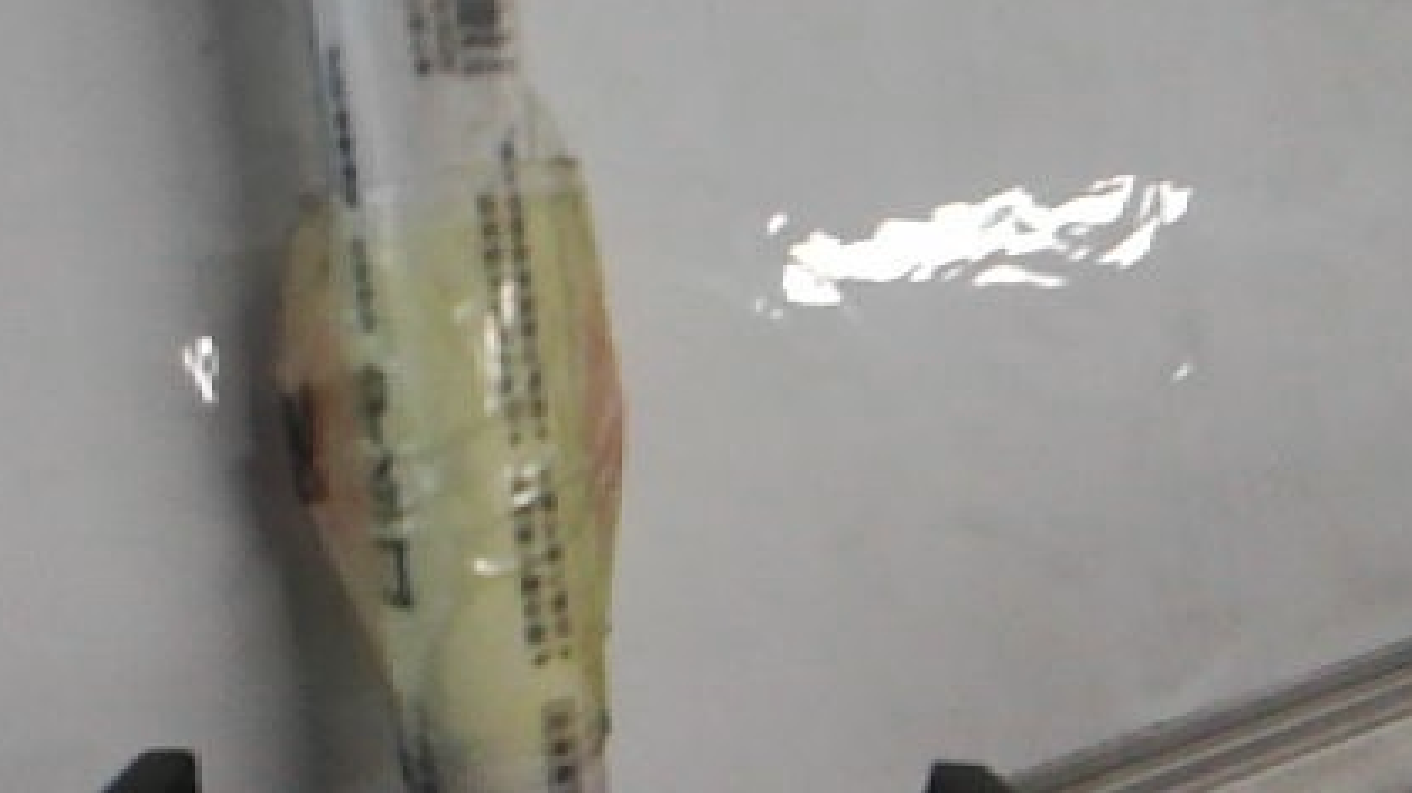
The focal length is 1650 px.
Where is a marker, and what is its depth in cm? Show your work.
Location: (445, 367)
Opposite edges: (295, 456), (617, 401)
Size in the image = √((617 - 295)² + (456 - 401)²) = 327 px
Actual size ≈ 2.6 cm
Depth = focal length · actual size / size in the image = 1650 · 2.6 / 327 = 13.1 cm
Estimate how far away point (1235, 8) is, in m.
0.180
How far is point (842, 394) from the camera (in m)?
0.158
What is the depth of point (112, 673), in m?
0.129
